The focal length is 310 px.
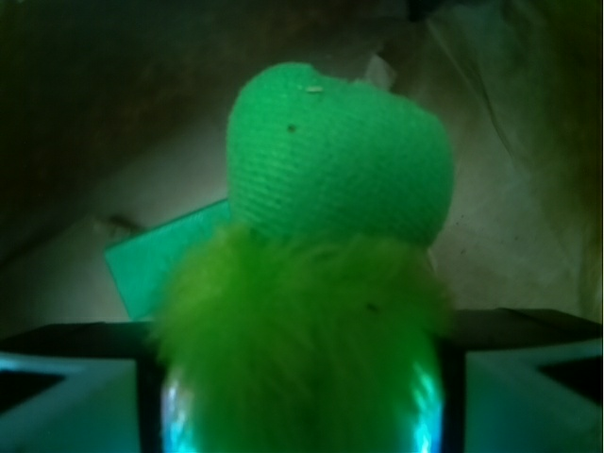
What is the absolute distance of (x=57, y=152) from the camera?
0.365ft

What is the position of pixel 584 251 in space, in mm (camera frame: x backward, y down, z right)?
(-118, 8, 124)

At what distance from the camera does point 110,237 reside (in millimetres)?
131

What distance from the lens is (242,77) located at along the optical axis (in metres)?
0.13

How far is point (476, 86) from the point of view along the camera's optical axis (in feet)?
0.41

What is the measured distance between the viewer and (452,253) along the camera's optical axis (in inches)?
4.95

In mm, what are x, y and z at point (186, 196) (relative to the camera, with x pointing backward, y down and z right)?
(-133, -15, -43)

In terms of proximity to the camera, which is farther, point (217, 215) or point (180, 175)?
point (180, 175)

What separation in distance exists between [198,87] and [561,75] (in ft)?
0.46

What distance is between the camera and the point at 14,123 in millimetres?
95

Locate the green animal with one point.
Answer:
[311, 283]

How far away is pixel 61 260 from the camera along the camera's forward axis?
131 millimetres

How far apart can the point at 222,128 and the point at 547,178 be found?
0.14 metres

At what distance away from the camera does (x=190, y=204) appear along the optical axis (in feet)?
0.44

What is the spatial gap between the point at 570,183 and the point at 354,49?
0.348 ft

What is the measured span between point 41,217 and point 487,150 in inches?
7.45

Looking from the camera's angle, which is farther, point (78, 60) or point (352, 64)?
point (352, 64)

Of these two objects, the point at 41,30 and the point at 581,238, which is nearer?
the point at 41,30
